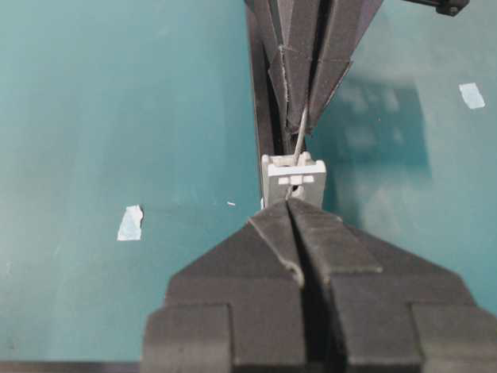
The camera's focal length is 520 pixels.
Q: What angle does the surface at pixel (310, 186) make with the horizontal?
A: 89 degrees
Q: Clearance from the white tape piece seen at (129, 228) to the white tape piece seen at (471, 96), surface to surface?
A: 17.6 centimetres
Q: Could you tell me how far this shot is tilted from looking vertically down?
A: 36 degrees
